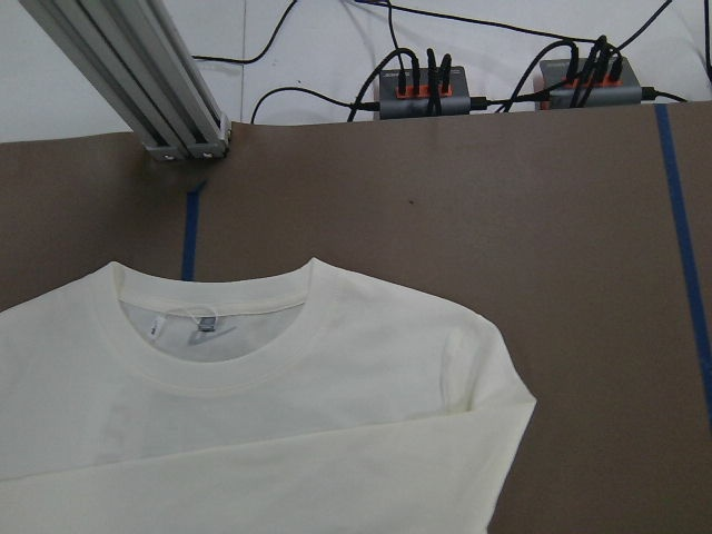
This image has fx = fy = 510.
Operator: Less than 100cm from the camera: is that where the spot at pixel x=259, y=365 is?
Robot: Yes
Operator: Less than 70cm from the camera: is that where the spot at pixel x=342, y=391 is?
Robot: Yes
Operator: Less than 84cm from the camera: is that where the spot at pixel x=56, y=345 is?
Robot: Yes
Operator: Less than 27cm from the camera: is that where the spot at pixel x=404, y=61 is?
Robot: No
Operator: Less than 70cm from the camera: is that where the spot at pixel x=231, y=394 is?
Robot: Yes
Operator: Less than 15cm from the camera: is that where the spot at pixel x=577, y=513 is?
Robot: No
